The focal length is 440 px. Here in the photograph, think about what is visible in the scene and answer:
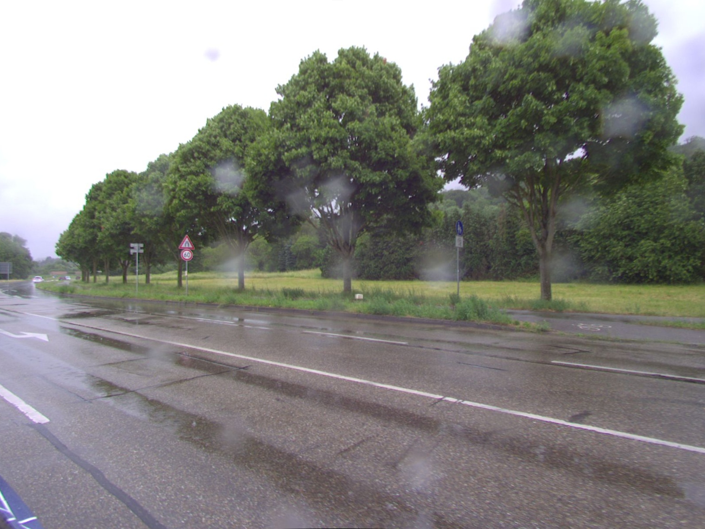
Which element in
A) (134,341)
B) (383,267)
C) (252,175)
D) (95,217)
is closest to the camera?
(134,341)

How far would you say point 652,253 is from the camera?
117ft

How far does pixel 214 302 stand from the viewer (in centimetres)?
1999

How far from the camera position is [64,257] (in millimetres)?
69430

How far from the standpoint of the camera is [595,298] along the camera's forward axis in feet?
86.4

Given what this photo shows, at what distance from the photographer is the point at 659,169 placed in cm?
1484

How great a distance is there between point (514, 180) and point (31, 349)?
45.0ft

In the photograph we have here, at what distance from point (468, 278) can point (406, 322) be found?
39141mm

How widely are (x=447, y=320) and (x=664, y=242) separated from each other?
32.6 metres

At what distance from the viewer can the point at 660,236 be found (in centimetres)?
3714

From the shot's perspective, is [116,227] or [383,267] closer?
[116,227]

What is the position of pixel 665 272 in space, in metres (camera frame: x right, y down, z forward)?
(25.60, 0.61, 36.76)

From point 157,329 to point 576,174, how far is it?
15051mm

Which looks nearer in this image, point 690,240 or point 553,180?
point 553,180

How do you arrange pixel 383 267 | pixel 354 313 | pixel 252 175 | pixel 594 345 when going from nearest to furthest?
pixel 594 345 < pixel 354 313 < pixel 252 175 < pixel 383 267

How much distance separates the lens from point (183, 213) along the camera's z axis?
83.8 ft

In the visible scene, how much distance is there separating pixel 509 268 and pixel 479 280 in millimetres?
3491

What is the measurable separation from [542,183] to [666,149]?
502cm

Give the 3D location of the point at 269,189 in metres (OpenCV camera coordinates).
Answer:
(-4.03, -3.52, 21.13)

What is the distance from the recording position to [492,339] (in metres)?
11.9

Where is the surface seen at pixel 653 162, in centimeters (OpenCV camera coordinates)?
(962, -316, 1433)

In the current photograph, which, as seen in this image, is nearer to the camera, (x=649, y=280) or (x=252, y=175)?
(x=252, y=175)

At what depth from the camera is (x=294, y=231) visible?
26998mm
